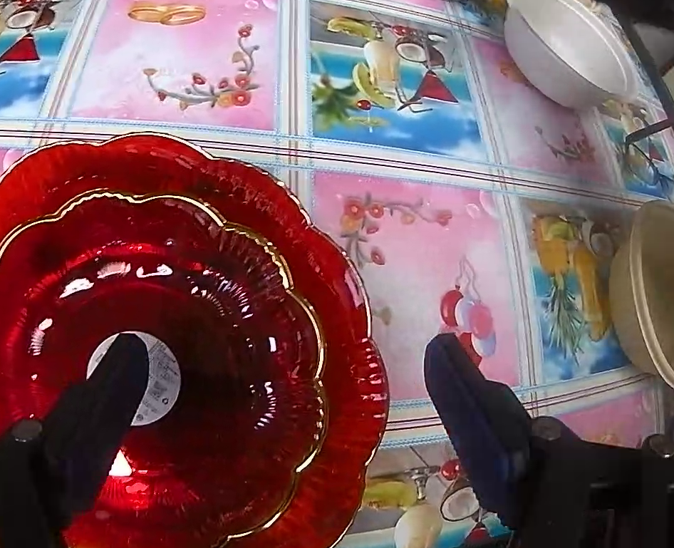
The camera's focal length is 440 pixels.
Query: Is the red plates near (217,370) in excess of 40 cm from the lens?
Result: No.
Query: How far is pixel (225,397) from where the picture was taken (cm)? Use a full sentence.
Result: The z-distance from the camera to pixel (225,397) is 18.9 cm.
Query: how far away is pixel (9,194) from the camera in this shot
In cm, please. Use a full sentence.
Result: In this image, the depth of pixel (9,194) is roughly 14.9 cm.
Query: Hey, which is nearer the camera, pixel (144,244) or pixel (502,111)? Use a full sentence.
Result: Between pixel (144,244) and pixel (502,111), the one that comes first in depth is pixel (144,244).
Query: By how much does the camera's distance to pixel (505,361) exceed its distance to pixel (73,211) (cm)? Use a full sentence.
Result: The additional distance from the camera to pixel (505,361), beyond pixel (73,211), is 7.7 cm.
Query: For the log: distance between pixel (394,259) and the red plates near (217,370) (cm)? Use a full sentence.
Result: Measured point to point, pixel (394,259) and the red plates near (217,370) are 11.3 cm apart.
Query: Depth to pixel (394,259), please. In cm, please. Use a full sentence.
Result: As far as I can tell, pixel (394,259) is 24.2 cm from the camera.
